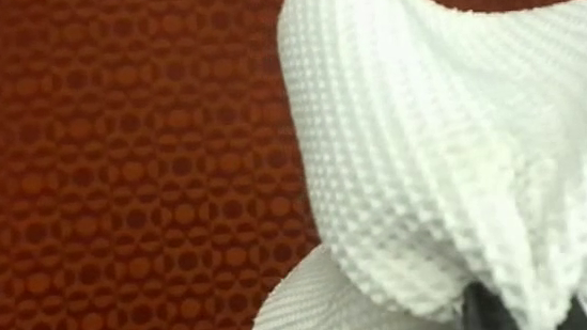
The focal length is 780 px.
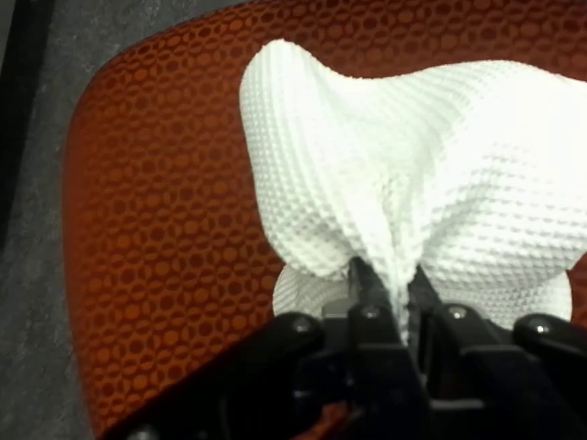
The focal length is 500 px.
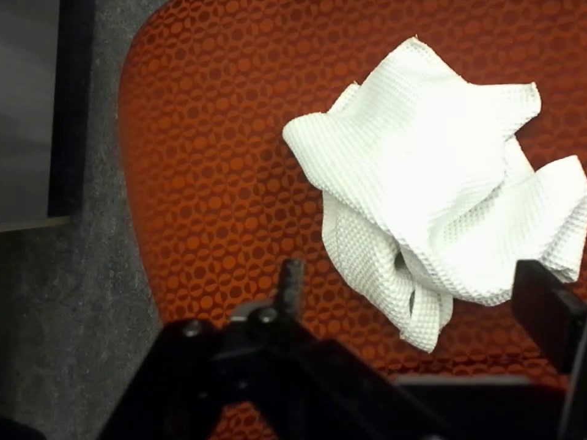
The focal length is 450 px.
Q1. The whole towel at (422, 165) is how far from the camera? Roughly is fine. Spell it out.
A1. three hundred thirty-four millimetres

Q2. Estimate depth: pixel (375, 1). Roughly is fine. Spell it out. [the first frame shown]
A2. one hundred eighty-seven millimetres

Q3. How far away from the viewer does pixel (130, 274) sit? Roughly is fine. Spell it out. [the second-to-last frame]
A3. four hundred thirteen millimetres

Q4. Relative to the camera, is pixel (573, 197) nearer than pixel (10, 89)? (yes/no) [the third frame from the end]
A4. yes

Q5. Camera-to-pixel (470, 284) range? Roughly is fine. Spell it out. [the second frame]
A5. one hundred fifty-eight millimetres

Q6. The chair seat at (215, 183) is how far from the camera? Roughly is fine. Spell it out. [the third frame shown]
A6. four hundred twenty-six millimetres

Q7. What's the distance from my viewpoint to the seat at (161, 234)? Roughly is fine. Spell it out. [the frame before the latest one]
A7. four hundred fourteen millimetres

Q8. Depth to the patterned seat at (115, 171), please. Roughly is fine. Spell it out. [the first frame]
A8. four hundred eighty-four millimetres

